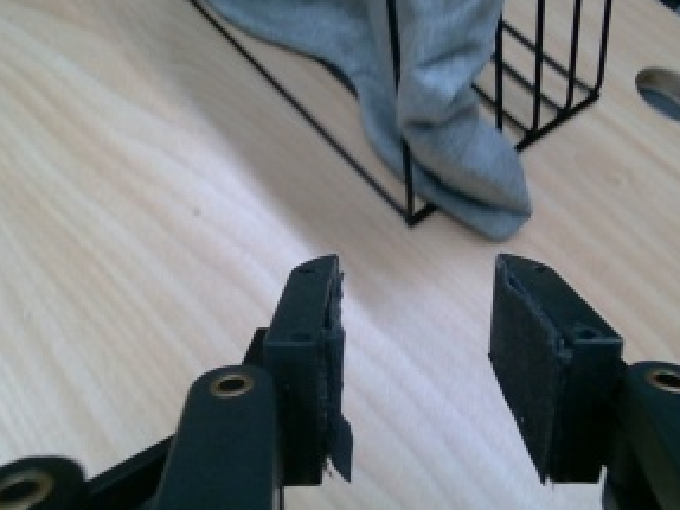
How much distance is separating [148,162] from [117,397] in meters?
0.11

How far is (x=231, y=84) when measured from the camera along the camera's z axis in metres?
0.27

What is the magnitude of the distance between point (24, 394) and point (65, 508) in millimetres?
155

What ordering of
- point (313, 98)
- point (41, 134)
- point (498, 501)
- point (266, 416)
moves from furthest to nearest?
point (313, 98) > point (41, 134) > point (498, 501) > point (266, 416)

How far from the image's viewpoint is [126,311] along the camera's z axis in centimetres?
20.2

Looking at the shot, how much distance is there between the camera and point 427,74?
0.613 feet

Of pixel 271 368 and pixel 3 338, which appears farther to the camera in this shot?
pixel 3 338

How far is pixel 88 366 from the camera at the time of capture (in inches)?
7.50

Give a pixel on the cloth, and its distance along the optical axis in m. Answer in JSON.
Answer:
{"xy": [441, 107], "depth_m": 0.190}

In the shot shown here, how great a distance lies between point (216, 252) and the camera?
0.22 metres

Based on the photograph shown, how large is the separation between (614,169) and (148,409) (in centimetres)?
25.6

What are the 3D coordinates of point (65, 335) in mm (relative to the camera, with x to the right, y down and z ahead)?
(-101, 30, 196)

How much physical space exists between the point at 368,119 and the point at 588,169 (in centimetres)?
12.2

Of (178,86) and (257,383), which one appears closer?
(257,383)

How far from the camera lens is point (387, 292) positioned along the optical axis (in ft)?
0.72

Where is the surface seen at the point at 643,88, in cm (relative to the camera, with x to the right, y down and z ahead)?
(20.1, -11.0, 32.8)

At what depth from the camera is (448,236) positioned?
0.775 feet

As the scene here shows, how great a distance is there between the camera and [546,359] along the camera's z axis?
7.3cm
